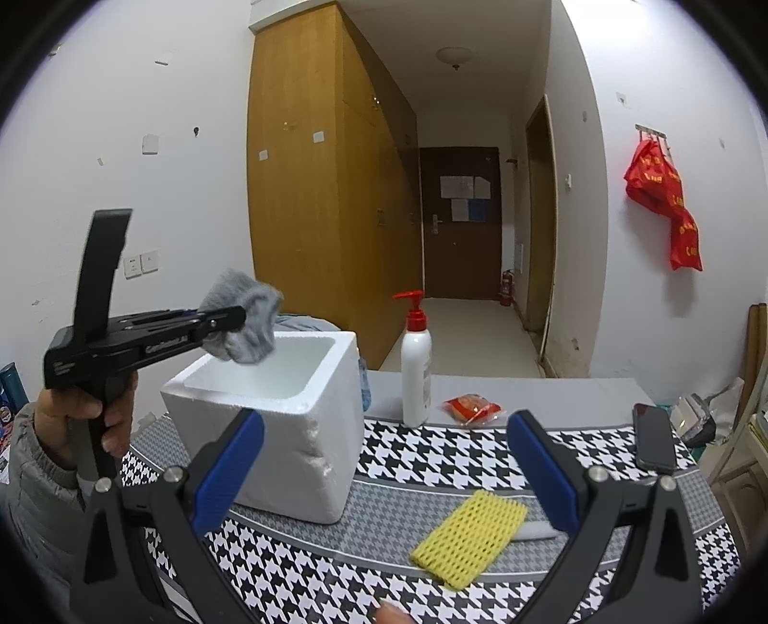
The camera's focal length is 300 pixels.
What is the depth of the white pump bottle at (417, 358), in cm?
41.6
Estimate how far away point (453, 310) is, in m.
3.367
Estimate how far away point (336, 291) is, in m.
1.509
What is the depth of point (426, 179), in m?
3.420
